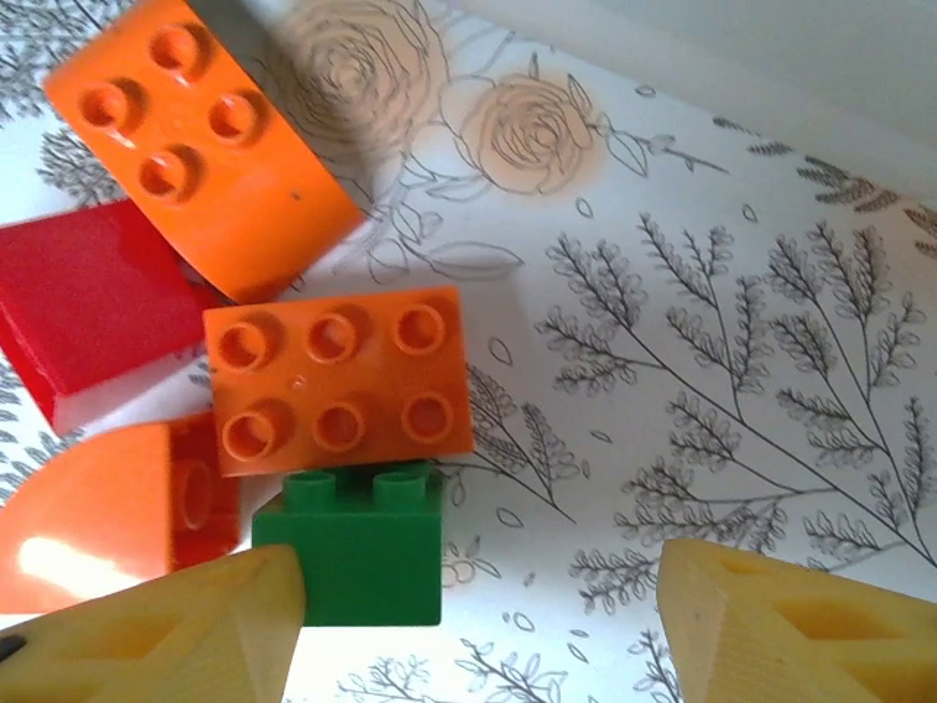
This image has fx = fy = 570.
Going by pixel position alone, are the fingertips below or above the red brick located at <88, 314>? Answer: Below.
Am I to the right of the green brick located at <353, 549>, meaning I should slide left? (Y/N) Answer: Y.
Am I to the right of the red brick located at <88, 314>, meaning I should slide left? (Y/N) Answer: Y.
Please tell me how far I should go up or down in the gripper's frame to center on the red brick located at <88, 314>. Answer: Up 3.5 cm.
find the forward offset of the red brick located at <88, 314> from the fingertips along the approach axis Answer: Approx. 2.6 cm.
